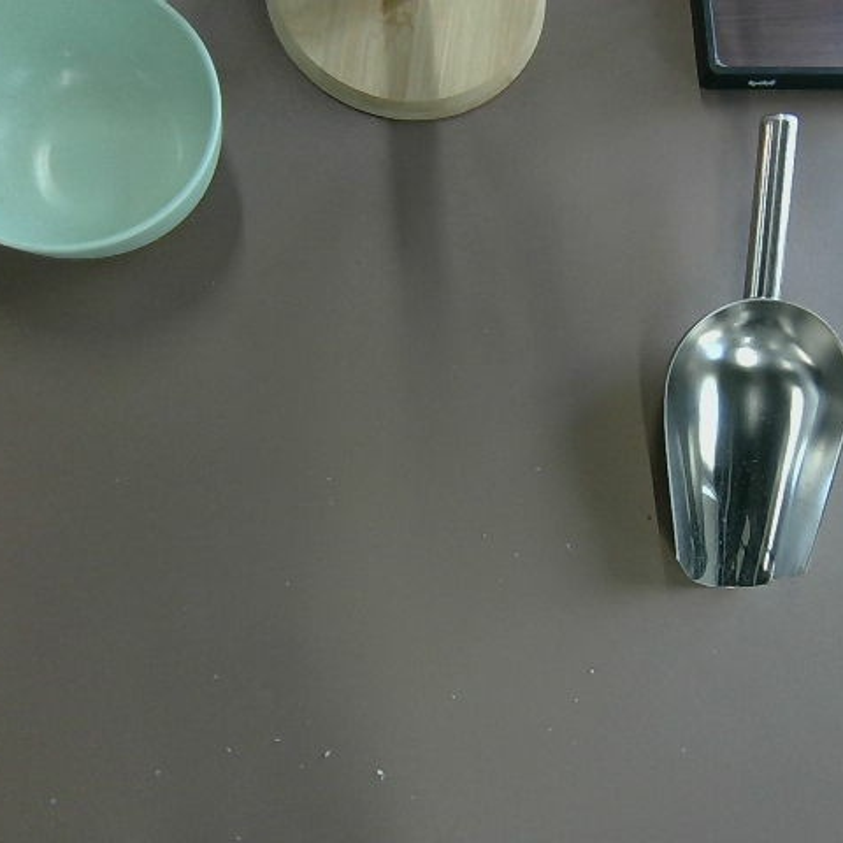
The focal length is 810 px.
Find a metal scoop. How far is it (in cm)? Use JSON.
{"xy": [757, 378], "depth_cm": 41.8}
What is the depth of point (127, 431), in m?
0.396
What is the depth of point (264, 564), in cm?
39.7
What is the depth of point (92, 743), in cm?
37.6
